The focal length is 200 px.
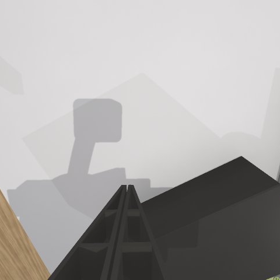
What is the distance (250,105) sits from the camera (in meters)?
0.152

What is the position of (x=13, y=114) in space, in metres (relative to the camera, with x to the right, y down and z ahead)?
(-0.097, -0.020, 0.159)

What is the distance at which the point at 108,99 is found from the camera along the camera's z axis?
0.154 meters

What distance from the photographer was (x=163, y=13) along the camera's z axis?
0.452 ft

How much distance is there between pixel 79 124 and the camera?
6.27 inches

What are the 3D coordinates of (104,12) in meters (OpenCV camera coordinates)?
(-0.024, -0.088, 0.139)

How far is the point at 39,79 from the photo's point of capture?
152mm

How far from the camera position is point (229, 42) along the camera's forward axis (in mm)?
141

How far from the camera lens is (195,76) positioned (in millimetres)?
148

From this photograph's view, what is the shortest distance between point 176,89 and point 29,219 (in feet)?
0.558

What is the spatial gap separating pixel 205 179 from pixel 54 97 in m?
0.133

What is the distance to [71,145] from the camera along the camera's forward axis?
0.539ft

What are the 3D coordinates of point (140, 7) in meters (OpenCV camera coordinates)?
(0.001, -0.091, 0.137)

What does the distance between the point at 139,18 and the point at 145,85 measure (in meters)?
0.045

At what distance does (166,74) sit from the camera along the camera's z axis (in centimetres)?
14.8

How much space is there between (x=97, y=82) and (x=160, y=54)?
0.051 m

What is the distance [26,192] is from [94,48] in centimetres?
13.1
